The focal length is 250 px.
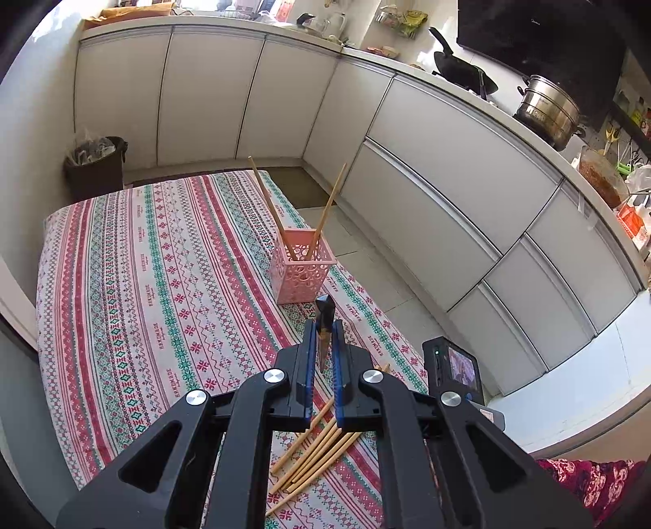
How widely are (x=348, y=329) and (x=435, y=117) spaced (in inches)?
30.11

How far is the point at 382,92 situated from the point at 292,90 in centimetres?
43.6

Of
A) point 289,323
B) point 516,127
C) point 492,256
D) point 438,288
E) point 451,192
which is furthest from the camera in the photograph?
point 438,288

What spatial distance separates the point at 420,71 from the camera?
64.8 centimetres

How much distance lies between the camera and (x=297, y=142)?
1.253 m

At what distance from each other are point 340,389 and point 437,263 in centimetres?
87.9

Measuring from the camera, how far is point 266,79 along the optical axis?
86.9 centimetres

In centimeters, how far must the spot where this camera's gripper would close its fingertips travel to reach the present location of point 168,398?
26.2

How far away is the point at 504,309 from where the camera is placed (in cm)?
66.2

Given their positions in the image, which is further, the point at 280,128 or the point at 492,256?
the point at 280,128

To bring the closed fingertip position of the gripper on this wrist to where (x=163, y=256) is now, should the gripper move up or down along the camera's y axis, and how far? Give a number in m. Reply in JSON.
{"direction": "up", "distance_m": 0.052}

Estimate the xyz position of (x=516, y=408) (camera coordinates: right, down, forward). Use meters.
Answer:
(0.645, 0.480, 0.561)

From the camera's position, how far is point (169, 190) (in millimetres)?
471

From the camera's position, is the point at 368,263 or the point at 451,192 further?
the point at 368,263

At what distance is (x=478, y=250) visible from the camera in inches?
27.94

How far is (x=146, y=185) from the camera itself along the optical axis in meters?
0.462

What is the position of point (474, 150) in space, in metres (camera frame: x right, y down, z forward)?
(0.469, -0.367, 0.631)

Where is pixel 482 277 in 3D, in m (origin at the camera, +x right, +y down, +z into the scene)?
(0.517, 0.035, 0.714)

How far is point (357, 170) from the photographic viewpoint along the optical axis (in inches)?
41.60

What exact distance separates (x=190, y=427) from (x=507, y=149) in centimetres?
85.1

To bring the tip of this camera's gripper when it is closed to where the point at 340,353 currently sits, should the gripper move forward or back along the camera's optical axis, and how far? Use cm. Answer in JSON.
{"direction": "back", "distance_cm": 3.9}

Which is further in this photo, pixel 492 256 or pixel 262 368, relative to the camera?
pixel 492 256

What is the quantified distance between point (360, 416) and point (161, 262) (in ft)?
1.377

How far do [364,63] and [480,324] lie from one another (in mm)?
1170

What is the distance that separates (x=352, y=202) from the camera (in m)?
1.130

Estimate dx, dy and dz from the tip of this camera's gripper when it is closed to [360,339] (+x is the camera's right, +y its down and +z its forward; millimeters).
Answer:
(57, 87, 272)

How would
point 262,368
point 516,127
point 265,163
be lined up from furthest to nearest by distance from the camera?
point 265,163 > point 516,127 > point 262,368
